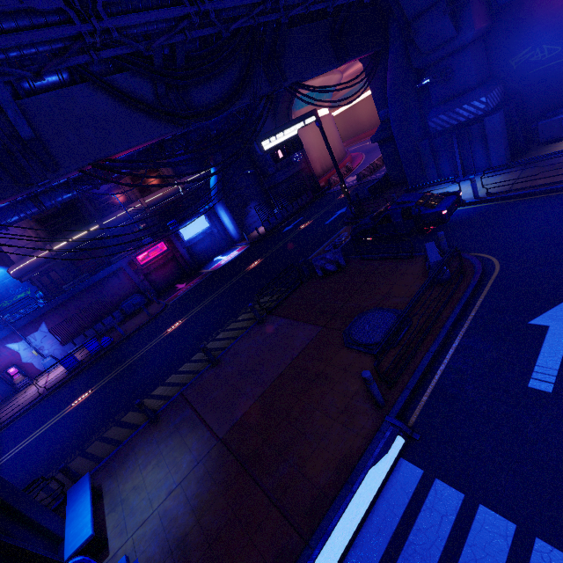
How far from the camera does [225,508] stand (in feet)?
20.9

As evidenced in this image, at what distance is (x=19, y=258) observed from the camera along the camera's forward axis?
2784 centimetres

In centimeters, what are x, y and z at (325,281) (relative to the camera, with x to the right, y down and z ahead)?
(210, -2, 1357)

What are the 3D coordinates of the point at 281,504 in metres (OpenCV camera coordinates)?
(0.01, 4.65, 5.87)

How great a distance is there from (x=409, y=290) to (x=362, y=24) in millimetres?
15640

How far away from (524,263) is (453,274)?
1908 millimetres

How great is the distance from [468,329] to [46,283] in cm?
3736

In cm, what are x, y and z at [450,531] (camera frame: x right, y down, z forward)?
(271, 400, 450)

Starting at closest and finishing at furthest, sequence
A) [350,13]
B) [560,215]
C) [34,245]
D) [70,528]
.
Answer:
1. [70,528]
2. [560,215]
3. [350,13]
4. [34,245]

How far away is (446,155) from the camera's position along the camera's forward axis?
16.2 meters

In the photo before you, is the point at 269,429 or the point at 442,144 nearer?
the point at 269,429

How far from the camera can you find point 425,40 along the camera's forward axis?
13906 millimetres

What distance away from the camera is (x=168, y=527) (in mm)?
6637

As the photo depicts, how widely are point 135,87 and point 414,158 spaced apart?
1539 cm

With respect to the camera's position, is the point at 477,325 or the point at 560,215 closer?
the point at 477,325

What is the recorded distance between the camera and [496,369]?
6.32 metres

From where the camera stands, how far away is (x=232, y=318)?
1541 cm

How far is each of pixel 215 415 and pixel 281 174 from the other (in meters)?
27.2

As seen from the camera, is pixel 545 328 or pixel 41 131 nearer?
pixel 545 328

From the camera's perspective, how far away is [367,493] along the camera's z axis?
5375mm

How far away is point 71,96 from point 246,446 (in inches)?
441

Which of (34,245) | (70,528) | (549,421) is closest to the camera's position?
(549,421)

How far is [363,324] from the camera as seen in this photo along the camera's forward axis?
9.34 metres
